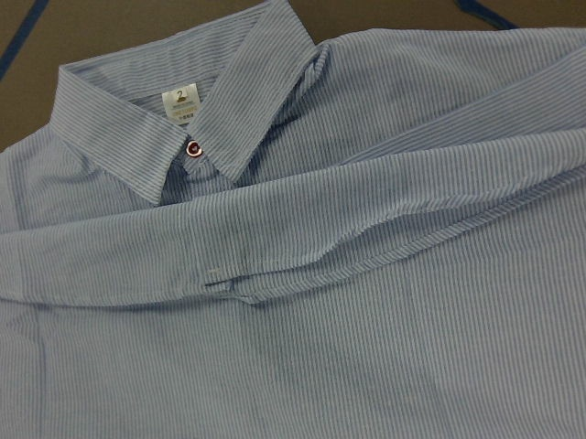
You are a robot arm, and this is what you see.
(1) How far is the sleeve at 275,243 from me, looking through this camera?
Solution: Around 25.9 cm
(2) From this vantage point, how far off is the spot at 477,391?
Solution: Around 24.5 cm
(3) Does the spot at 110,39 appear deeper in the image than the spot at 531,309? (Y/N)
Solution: Y
